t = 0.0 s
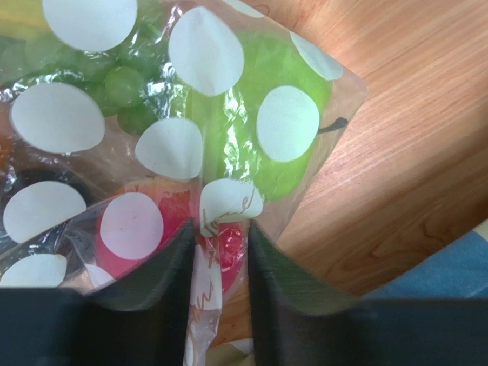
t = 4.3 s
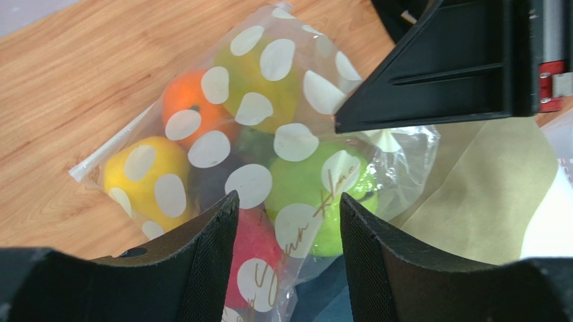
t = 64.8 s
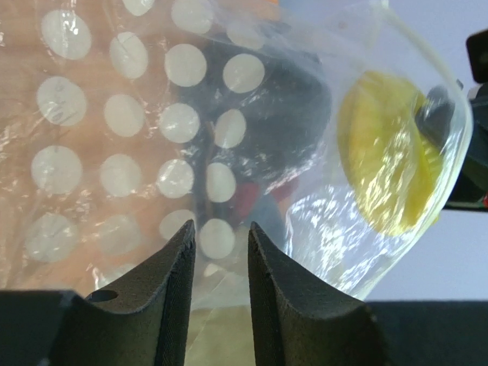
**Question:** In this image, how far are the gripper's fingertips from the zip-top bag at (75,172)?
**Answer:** 13.9 cm

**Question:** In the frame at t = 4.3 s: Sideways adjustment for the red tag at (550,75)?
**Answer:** Right by 10.5 cm

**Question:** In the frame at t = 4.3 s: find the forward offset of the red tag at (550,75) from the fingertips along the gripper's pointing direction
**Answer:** 2.1 cm

